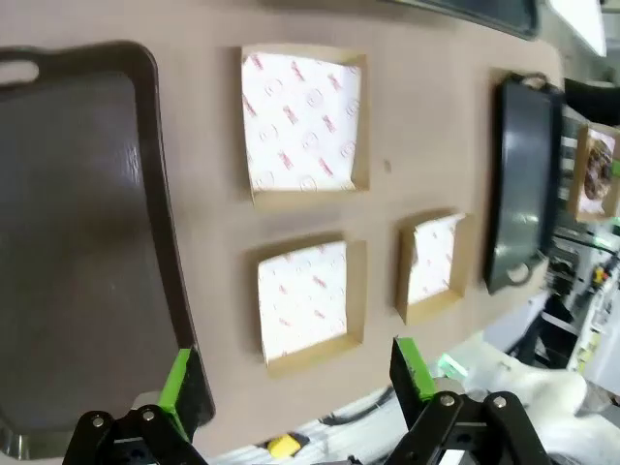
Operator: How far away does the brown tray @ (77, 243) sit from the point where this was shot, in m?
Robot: approximately 0.262 m
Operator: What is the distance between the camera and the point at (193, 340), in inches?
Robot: approximately 13.3 in
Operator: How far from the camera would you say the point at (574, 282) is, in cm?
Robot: approximately 189.8 cm
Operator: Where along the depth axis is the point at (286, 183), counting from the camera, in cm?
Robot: approximately 34.9 cm
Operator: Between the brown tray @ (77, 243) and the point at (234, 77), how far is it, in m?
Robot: approximately 0.205 m
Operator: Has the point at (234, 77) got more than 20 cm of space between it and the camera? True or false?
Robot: true
